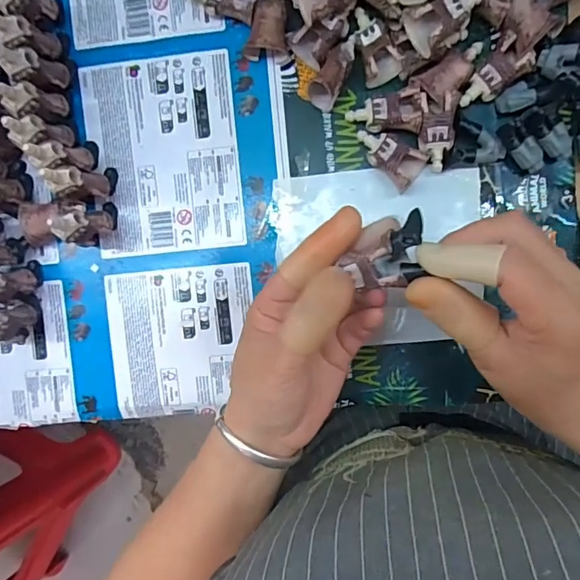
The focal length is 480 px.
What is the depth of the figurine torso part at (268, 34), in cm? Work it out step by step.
Edges: (258, 0), (258, 58)
Actual size ≈ 3.8 cm
Size in pixels = 58 - 0 = 58 px
Distance from the camera = focal length · actual size / size in pixels = 480 · 3.8 / 58 = 31.4 cm
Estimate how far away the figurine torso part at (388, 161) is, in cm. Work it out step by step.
Edges: (358, 130), (414, 181)
Actual size ≈ 5.1 cm
Size in pixels = √((414 - 358)² + (181 - 130)²) = 76 px
Distance from the camera = focal length · actual size / size in pixels = 480 · 5.1 / 76 = 32.2 cm
